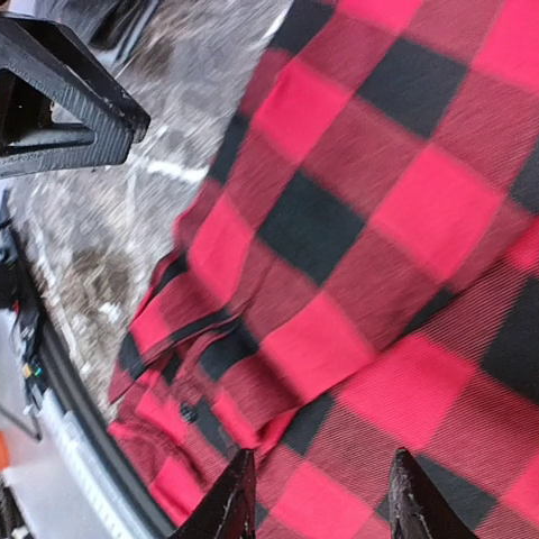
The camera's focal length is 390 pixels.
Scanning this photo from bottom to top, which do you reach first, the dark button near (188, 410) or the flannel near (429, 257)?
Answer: the dark button
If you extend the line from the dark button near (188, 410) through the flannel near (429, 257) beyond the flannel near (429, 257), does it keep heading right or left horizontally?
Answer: right
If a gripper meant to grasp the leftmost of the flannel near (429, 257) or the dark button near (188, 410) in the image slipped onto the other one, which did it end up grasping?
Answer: the flannel
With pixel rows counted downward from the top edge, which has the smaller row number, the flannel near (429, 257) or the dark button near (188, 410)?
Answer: the flannel
